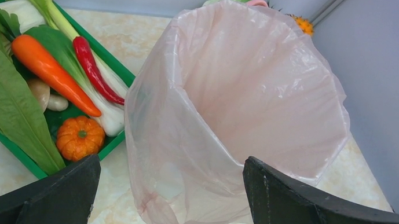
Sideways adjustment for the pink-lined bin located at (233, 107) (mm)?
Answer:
102 right
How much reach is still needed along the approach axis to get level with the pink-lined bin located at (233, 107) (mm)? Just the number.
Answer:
206
